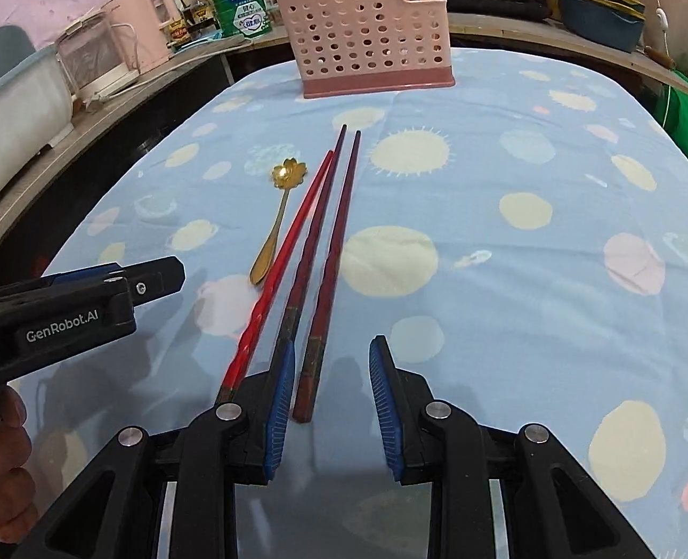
Find the real distance, not the image one, between the blue dotted tablecloth at (515,282) and the pink kettle at (143,32).
~89.6 cm
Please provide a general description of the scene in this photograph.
The photograph shows a table covered with a patterned cloth, on which several eating utensils and a perforated container are arranged. Black gripper jaws extend into the foreground, and another black device appears at the left. Assorted household items rest on surfaces in the background.
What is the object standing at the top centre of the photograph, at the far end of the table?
A pink perforated basket
the depth at the spot at (178,193)?
~27.4 cm
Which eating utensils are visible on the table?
Three chopsticks and a spoon
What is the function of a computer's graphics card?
A graphics card processes and renders images for output to a display.
